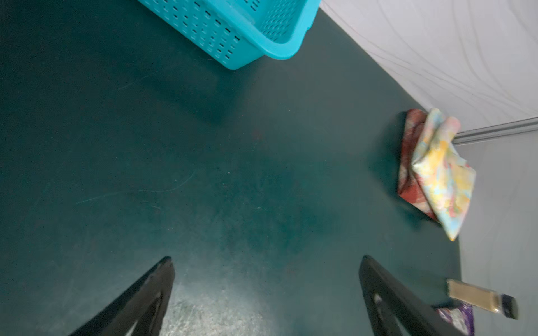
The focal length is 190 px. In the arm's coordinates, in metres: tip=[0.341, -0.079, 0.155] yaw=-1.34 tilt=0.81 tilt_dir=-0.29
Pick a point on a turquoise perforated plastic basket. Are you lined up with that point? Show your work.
Turquoise perforated plastic basket: at (239, 30)
Going straight down, the gripper lands at: (207, 234)
Offset right in the image ≈ -0.001 m
Offset up in the image ≈ 0.175 m
Image right, in the arm's axes = (cos(yaw), sin(yaw)) = (cos(-1.34), sin(-1.34)) = (0.229, -0.973)
Image up, in the arm's axes = (-sin(yaw), cos(yaw)) = (0.973, 0.229)
Move = offset right × image right + offset up × image up = -0.001 × (0.229, -0.973) + 0.175 × (0.973, 0.229) = (0.170, 0.041) m
Goal = tip + move = (0.341, -0.079) + (0.170, 0.041) = (0.511, -0.038) m
Distance to move = √(0.170² + 0.041²) = 0.175 m
Lined up (within 0.02 m)? 0.175 ≥ 0.02, so no
